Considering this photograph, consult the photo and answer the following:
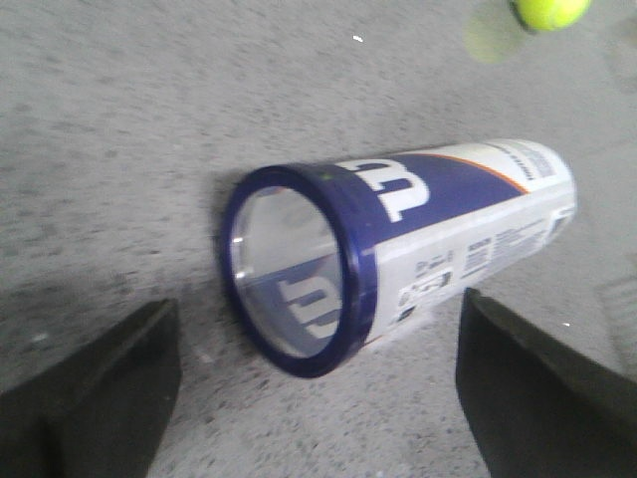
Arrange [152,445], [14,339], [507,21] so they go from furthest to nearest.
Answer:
[507,21] → [14,339] → [152,445]

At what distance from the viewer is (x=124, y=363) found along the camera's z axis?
8.6 centimetres

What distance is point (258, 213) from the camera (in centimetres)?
20.6

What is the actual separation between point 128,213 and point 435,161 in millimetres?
126

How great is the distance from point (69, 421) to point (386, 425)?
0.198 m

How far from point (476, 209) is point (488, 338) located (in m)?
0.113

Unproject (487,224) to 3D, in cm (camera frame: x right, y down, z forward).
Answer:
(7.0, 0.2, 20.6)

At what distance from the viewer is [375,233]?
0.520 ft

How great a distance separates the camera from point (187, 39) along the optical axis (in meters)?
0.221

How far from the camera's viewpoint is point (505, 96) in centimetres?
44.0

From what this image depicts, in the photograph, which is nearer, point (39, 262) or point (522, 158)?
point (39, 262)

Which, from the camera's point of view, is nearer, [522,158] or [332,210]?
[332,210]

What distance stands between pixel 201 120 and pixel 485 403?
16.2 centimetres

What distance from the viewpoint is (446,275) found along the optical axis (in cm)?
18.5

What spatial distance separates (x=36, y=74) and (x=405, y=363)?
0.212m

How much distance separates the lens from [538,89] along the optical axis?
1.638ft

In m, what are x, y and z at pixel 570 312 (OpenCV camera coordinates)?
(0.212, 0.078, 0.417)

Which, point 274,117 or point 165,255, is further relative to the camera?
point 274,117

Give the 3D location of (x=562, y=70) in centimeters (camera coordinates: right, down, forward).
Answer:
(27.5, -16.8, 56.0)

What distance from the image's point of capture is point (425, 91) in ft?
1.146

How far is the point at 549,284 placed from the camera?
0.404m

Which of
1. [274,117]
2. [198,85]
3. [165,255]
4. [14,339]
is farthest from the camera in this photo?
[274,117]

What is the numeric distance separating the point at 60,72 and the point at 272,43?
0.360ft
